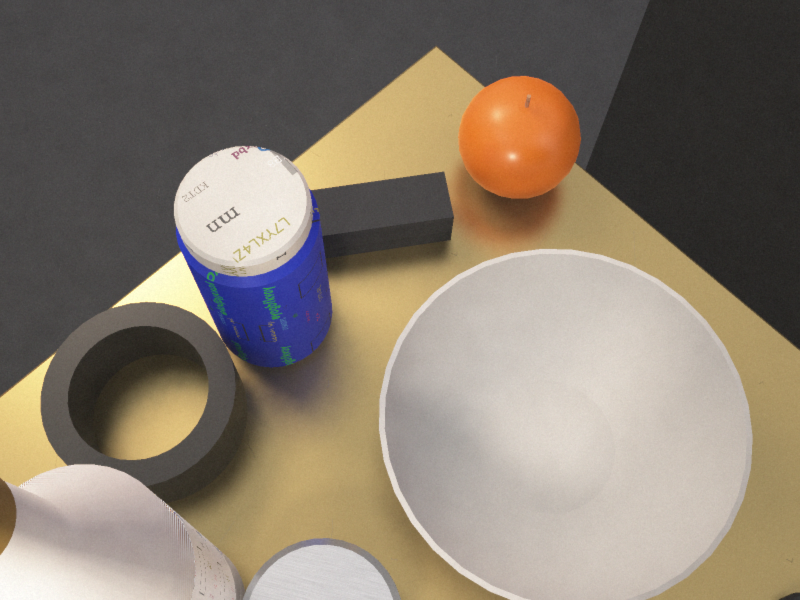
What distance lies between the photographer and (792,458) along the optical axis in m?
0.553

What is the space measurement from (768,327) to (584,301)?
4.91 inches

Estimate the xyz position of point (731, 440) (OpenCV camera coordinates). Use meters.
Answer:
(0.177, 0.075, 0.504)

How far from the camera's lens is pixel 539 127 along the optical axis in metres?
0.558

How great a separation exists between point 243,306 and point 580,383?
211 mm

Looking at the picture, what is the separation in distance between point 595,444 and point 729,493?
85mm

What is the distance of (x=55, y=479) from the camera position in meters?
0.330

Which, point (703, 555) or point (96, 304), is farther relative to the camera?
point (96, 304)

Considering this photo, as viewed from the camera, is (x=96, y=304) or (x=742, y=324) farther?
(x=96, y=304)

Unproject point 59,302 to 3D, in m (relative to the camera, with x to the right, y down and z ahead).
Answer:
(-0.527, 0.004, 1.464)

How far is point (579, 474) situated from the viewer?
543 mm

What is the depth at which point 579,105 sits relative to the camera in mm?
1616

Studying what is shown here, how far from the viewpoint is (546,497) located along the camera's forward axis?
0.538 meters

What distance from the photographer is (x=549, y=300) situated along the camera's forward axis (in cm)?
55.5

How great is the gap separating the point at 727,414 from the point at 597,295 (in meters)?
0.098

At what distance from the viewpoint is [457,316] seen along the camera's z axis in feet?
1.781

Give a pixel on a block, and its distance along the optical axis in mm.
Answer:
(384, 214), 575 mm

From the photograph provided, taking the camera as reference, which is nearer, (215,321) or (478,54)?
(215,321)
